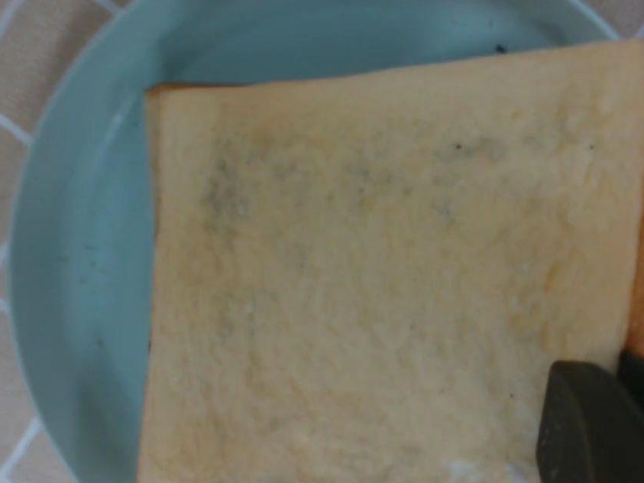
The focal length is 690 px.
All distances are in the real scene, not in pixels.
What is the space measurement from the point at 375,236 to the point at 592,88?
0.155 feet

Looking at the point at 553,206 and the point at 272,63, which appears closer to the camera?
the point at 553,206

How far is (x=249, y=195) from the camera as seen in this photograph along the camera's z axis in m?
0.145

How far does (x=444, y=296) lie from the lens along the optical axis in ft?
0.423

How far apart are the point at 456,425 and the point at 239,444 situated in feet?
0.154

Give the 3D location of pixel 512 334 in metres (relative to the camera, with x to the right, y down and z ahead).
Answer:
(0.034, 0.017, 0.123)

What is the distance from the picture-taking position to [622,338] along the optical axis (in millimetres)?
113

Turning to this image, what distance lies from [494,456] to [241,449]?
0.174ft

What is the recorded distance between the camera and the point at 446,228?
12.9cm

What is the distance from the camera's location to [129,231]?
0.723 ft

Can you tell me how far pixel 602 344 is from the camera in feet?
0.375

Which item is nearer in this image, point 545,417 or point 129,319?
point 545,417

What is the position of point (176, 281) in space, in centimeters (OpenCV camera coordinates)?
(-3.2, 0.9, 15.3)

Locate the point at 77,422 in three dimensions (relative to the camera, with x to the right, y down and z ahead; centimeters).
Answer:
(-7.3, 5.4, 20.8)

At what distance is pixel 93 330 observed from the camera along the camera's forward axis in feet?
0.724

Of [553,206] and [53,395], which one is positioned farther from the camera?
[53,395]

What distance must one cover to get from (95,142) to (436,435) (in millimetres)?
142

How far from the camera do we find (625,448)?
0.089 meters

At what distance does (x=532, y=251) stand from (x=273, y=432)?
0.064m

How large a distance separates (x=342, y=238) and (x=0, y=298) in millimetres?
145

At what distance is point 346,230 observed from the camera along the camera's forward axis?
5.41 inches
